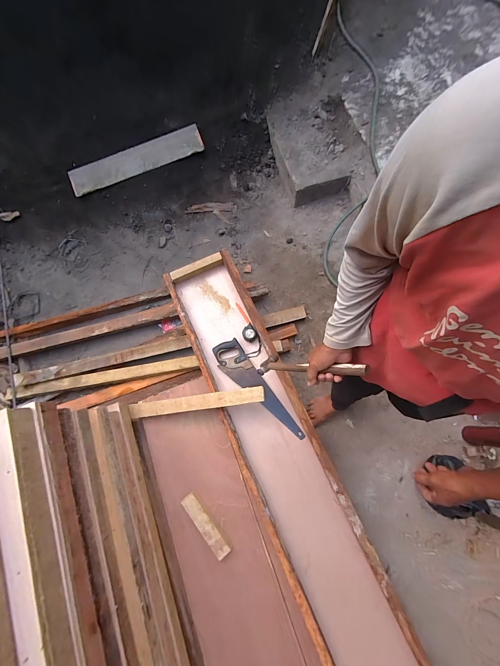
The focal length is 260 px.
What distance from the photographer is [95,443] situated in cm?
79.8

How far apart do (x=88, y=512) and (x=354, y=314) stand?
826mm

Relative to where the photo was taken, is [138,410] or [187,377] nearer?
[138,410]

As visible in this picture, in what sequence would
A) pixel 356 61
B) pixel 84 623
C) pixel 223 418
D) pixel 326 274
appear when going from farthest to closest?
pixel 356 61 > pixel 326 274 > pixel 223 418 > pixel 84 623

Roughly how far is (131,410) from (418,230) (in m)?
1.10

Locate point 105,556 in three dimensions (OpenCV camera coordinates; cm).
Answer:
(-37.7, 58.4, 67.7)

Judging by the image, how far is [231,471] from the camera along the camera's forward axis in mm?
1003

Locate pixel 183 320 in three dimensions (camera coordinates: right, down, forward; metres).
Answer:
(-0.278, -0.053, 1.089)

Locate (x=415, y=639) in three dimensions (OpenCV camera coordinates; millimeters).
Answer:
(522, 971, 819)

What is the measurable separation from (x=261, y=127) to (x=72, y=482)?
1876 mm

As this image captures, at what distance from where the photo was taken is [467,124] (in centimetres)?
14.7

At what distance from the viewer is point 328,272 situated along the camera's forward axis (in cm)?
137.8

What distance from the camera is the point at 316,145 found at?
145.1 centimetres

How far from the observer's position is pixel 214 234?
1.48 metres

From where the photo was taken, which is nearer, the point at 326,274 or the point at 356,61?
the point at 326,274

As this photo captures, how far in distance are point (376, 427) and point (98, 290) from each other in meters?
1.60

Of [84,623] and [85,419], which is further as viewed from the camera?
[85,419]

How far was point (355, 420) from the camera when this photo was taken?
119.4 cm

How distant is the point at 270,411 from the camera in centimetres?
103.9

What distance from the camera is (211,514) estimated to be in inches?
37.24

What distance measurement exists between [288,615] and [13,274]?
2.08m

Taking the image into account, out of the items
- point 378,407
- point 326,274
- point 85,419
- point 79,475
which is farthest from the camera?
point 326,274

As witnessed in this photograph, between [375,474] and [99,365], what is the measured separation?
135.6 centimetres
